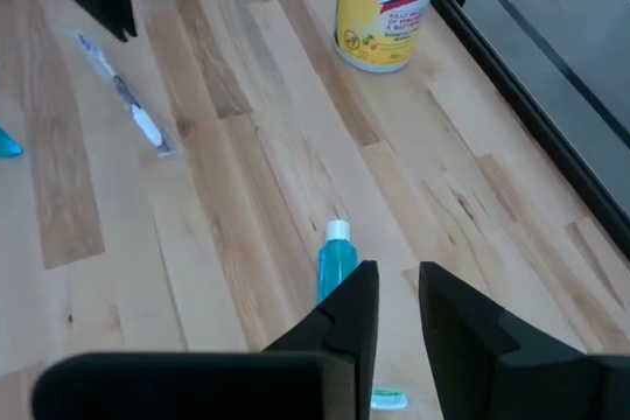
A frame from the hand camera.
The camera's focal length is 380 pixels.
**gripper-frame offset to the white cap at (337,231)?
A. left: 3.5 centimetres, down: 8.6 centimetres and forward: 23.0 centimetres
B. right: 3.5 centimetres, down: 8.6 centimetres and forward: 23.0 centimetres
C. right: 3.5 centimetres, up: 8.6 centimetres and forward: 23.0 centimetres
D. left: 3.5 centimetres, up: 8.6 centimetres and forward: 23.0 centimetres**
A

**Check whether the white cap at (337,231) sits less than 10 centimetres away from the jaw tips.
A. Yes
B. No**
B

